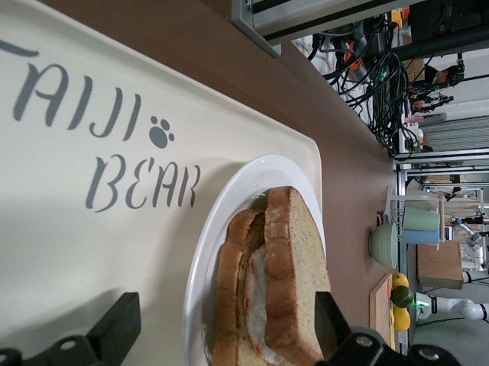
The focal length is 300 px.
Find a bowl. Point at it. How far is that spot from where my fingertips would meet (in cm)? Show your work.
Where the fingertips would meet: pixel (228, 298), depth ~ 16.4 cm
Bowl: pixel (383, 242), depth ~ 74.1 cm
Ahead = object depth - fingertip depth = 74.1 - 16.4 = 57.7 cm
Right of the fingertips ~ 35.3 cm
Down from the fingertips ~ 7.8 cm
Total distance = sqrt(ahead**2 + right**2 + down**2) = sqrt(57.7**2 + 35.3**2 + 7.8**2) = 68.1 cm
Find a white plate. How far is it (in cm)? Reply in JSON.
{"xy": [267, 171], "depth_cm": 24.1}
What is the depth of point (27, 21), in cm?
12.4
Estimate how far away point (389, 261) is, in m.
0.74
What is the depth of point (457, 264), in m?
2.52
